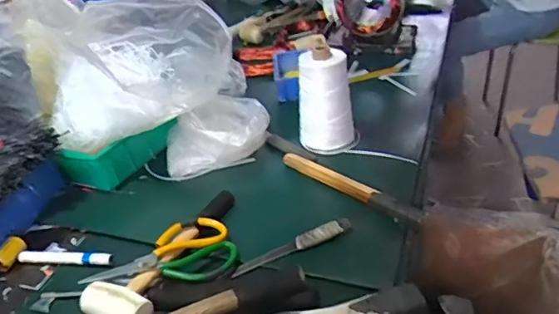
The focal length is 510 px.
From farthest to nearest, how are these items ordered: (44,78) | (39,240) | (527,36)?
(527,36) → (44,78) → (39,240)

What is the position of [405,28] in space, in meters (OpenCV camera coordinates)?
(0.316, -0.322, 1.271)

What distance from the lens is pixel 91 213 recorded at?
82.7cm

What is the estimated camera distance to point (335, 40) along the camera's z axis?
1.277 metres

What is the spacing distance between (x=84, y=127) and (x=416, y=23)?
2.938ft

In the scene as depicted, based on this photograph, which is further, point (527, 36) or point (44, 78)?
point (527, 36)

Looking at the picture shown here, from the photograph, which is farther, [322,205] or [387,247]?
[322,205]

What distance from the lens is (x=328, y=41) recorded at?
130.5 cm

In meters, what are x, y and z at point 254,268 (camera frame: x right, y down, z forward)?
(-0.033, 0.146, 0.663)

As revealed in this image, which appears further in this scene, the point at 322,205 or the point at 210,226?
the point at 322,205

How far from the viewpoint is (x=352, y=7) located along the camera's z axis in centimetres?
134.5

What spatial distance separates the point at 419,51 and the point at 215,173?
635mm

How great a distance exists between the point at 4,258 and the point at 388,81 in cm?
79.1

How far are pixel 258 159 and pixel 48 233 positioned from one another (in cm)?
35.8

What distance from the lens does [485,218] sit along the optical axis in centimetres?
112.5

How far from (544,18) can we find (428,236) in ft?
4.496

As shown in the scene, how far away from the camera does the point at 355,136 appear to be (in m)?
0.942

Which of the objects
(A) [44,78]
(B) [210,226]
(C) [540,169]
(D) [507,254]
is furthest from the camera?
(C) [540,169]

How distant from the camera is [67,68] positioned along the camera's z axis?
2.806ft

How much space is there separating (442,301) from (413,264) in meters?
0.104

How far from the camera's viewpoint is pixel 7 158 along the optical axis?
76.1 centimetres

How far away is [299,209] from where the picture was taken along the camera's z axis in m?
0.820

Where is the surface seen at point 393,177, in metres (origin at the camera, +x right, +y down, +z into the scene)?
(0.195, 0.035, 0.866)
